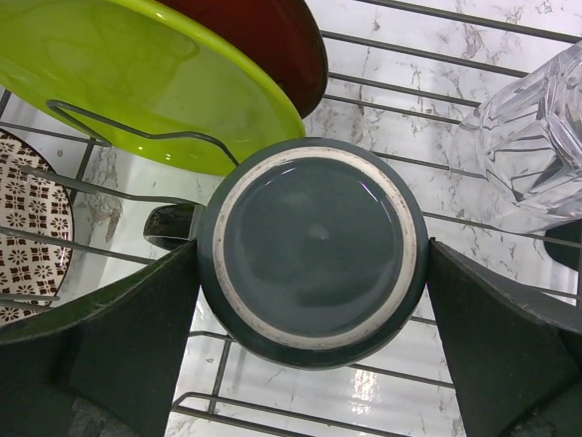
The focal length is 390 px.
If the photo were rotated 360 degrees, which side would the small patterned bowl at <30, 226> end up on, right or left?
left
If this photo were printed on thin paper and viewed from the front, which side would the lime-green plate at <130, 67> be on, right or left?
left
